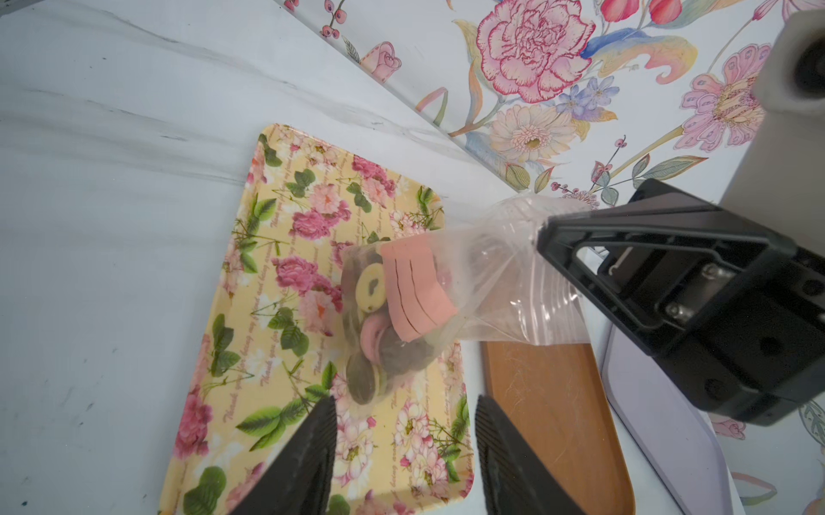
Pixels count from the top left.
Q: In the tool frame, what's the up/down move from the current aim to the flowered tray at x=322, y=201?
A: Up 0.2 cm
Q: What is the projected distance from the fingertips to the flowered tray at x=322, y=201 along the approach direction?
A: 20.8 cm
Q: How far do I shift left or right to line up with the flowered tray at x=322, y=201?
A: Left 8.3 cm
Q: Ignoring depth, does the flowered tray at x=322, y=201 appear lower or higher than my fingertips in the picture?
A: Higher
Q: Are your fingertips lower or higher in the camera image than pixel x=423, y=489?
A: Higher
